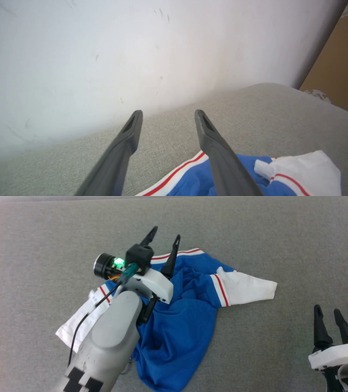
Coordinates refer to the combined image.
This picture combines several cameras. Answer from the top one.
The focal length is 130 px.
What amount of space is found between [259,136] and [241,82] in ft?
1.133

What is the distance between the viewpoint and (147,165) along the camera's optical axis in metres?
0.191

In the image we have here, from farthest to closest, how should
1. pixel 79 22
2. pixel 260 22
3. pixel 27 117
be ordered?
1. pixel 260 22
2. pixel 27 117
3. pixel 79 22

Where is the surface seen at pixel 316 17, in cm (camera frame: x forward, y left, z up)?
(52.0, -60.7, 32.6)

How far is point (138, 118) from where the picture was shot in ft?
0.309

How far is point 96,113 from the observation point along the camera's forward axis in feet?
1.189

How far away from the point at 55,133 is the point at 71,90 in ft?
0.467

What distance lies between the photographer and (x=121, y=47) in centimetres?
30.0

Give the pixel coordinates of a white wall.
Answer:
(108,54)

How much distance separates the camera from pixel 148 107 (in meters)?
0.414

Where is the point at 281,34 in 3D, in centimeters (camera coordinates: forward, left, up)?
(48.0, -40.1, 22.5)

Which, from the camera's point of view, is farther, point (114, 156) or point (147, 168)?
point (147, 168)

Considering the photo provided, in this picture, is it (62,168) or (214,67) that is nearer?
(62,168)

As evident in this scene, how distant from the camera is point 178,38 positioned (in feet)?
1.114

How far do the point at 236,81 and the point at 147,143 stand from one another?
425 mm

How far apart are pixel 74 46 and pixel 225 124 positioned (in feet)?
1.100

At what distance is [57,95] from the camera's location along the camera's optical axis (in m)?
0.302

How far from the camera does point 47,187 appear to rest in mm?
169
